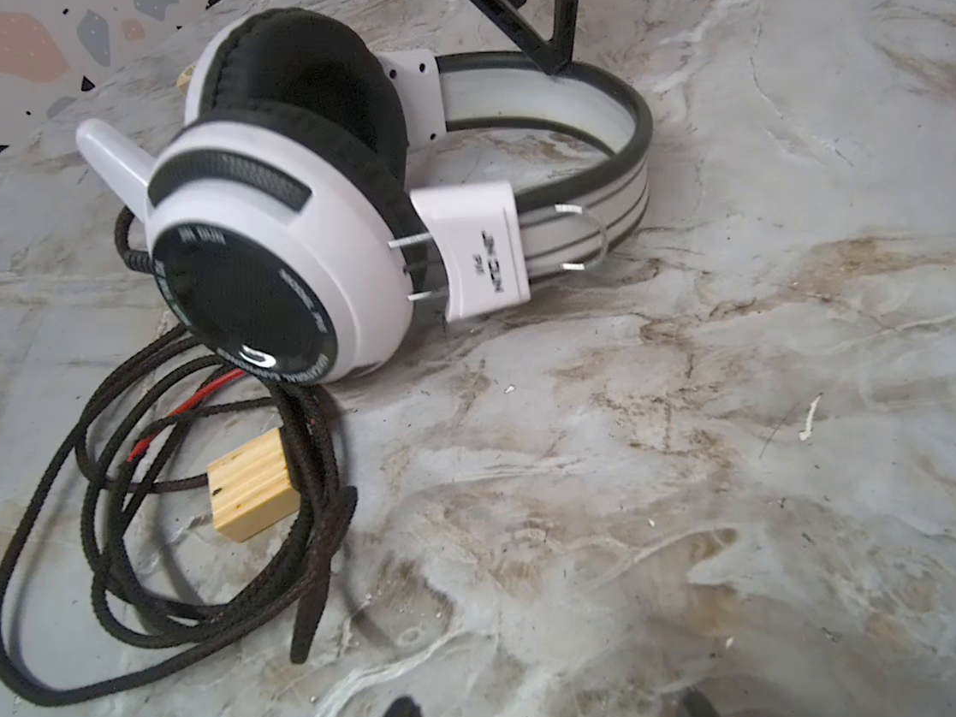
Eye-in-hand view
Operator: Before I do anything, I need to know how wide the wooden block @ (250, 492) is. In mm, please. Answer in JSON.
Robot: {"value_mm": 31}
